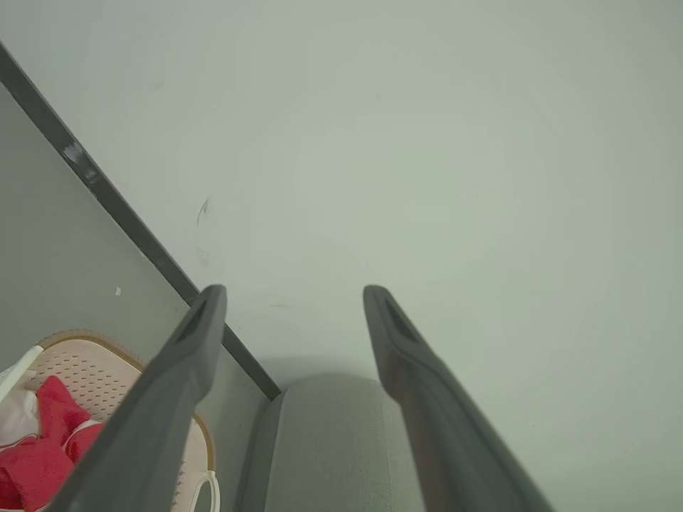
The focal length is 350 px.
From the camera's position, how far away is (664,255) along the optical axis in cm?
60.3

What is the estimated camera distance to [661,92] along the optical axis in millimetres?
477

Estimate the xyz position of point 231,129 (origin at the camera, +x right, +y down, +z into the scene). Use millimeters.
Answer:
(-172, -200, 529)

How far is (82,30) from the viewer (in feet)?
1.473

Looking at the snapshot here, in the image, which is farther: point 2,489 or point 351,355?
point 351,355

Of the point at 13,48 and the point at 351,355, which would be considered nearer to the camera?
the point at 13,48

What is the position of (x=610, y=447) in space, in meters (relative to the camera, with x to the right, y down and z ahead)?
(0.648, 0.463, 0.893)

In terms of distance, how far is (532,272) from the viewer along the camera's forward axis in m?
0.645

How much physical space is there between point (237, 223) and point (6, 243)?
0.337 m

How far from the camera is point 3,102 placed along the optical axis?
451 mm

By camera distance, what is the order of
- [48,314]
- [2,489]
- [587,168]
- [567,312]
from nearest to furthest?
[2,489], [48,314], [587,168], [567,312]

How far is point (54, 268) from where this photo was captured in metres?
0.462

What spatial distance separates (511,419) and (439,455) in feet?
3.067

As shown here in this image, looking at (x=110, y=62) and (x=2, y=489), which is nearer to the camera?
(x=2, y=489)

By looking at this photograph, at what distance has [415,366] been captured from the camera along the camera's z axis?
0.084 metres

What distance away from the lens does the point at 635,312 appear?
0.669m

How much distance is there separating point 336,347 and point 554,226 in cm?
46.8

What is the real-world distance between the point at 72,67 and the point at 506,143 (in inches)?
26.31

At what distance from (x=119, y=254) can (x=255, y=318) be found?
0.298 metres

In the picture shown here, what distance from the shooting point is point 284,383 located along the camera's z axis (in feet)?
2.800

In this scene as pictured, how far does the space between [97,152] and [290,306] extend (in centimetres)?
45.9

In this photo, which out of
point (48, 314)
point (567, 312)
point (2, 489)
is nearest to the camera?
point (2, 489)

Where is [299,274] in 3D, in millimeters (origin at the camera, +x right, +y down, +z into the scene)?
(-80, 35, 674)
